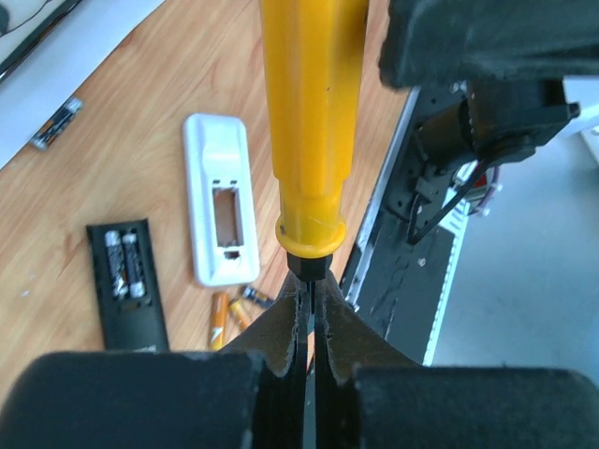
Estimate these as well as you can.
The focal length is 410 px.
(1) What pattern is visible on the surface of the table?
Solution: A wood grain pattern.
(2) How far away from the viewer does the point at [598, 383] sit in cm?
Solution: 54.3cm.
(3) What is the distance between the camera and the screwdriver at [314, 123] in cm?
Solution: 7.8cm.
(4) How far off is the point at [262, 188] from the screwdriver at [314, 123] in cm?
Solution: 27.2cm.
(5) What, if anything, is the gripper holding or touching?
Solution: The gripper appears to be holding a tool with a yellow handle and a dark shaft.
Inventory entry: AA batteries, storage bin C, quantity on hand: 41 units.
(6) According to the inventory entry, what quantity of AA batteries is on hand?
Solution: The quantity on hand is 41 units.
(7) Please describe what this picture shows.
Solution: A gripper holds a yellow-handled tool near a wooden table on which a white remote-like casing, a black battery holder and several loose batteries are lying, with dark equipment beside the table.
